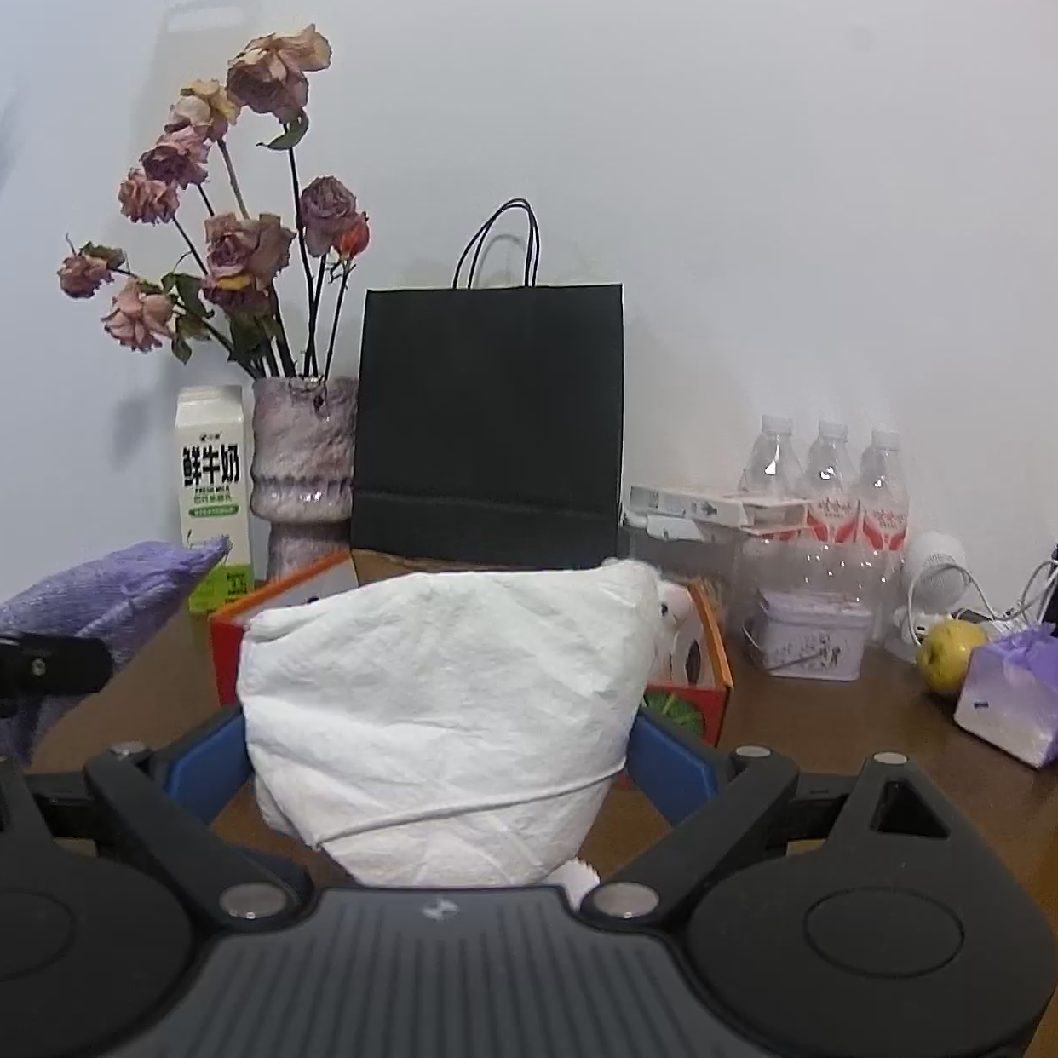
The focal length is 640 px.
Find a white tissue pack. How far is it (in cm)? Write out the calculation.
Position in the image: (438, 729)
Opposite edges: (247, 742), (633, 719)
Apparent size = √((633 - 247)² + (742 - 719)²) = 387 px
Real size ≈ 8.3 cm
Depth = focal length × real size / apparent size = 640 × 8.3 / 387 = 13.7 cm
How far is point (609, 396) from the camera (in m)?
0.51
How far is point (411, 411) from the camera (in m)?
0.58
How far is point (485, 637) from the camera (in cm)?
13.2
